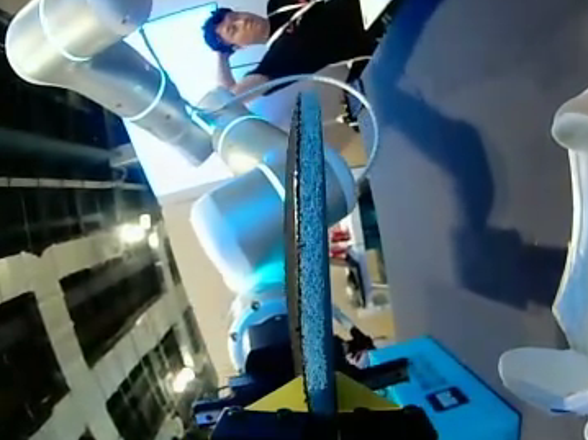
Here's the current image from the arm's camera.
Query: How do the spot at pixel (48,285) and the spot at pixel (118,167) compare, which is closer to the camera?
Result: the spot at pixel (48,285)
Query: Estimate the distance between the camera and the spot at pixel (415,74).
Result: about 0.52 m
Query: If I'm looking through this camera, how far away is the spot at pixel (439,264)?
Result: about 0.59 m
